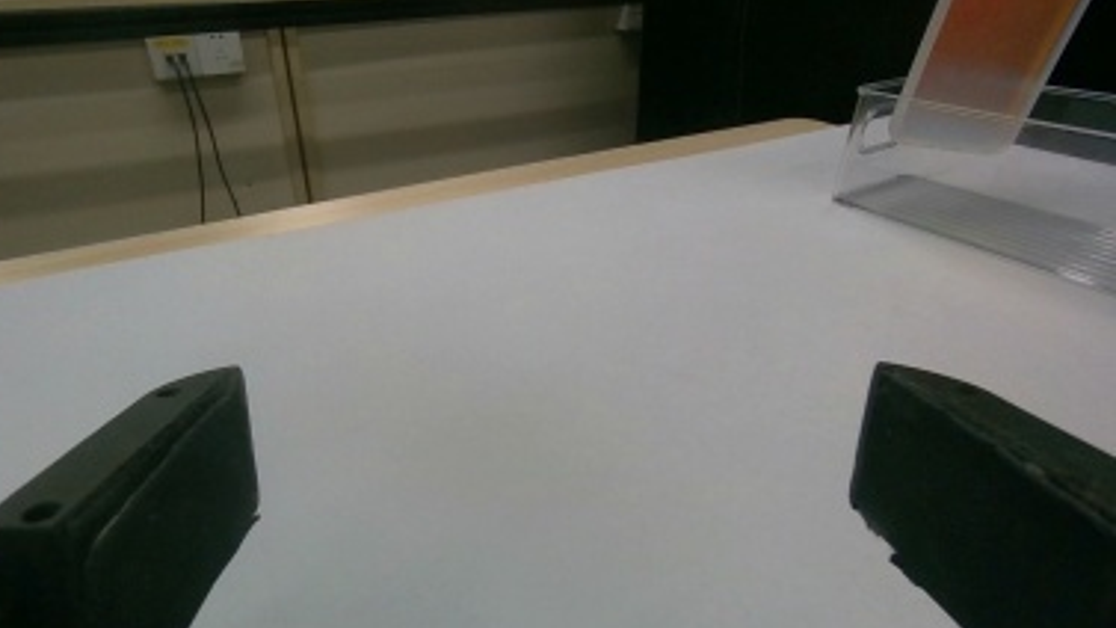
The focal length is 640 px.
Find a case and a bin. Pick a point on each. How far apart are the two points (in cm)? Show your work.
Case: pixel (993, 69), depth ≈ 38.6 cm
Bin: pixel (984, 188), depth ≈ 36.1 cm
Difference across the image ≈ 8.2 cm
Depth difference = 38.6 - 36.1 = 2.5 cm
Straight-line distance = √(difference across the image² + depth difference²) = √(8.2² + 2.5²) = 8.6 cm
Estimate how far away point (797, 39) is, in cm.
115.7
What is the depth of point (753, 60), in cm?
124.6
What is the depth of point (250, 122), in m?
1.354
